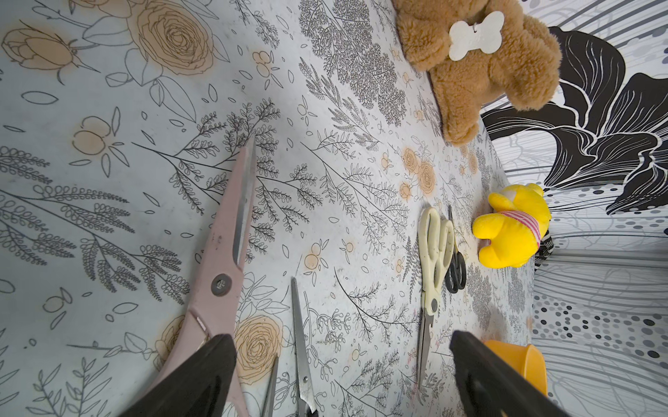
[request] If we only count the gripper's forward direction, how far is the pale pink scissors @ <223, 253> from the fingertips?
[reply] approx. 4.8 centimeters
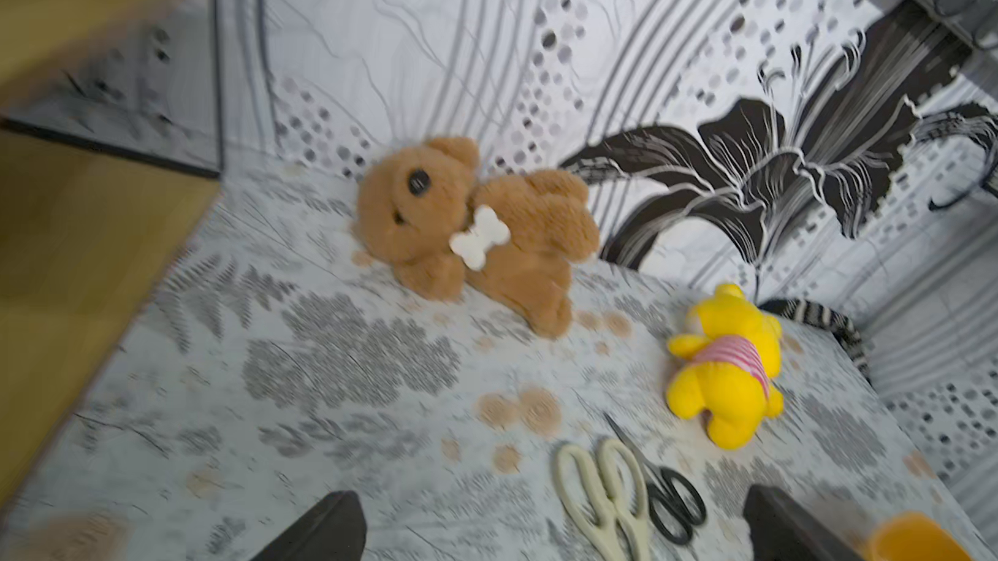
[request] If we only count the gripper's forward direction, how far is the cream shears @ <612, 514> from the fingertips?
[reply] approx. 14.4 centimeters
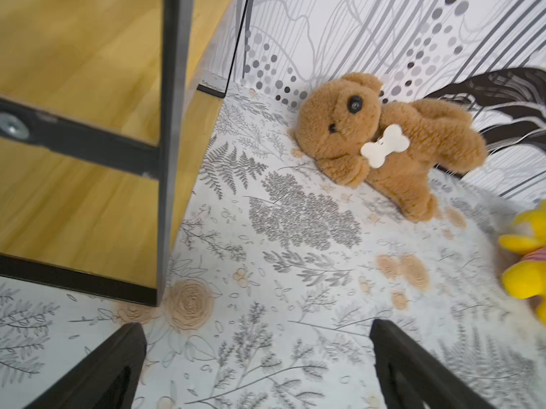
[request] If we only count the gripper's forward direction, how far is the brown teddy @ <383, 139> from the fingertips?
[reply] approx. 25.4 centimeters
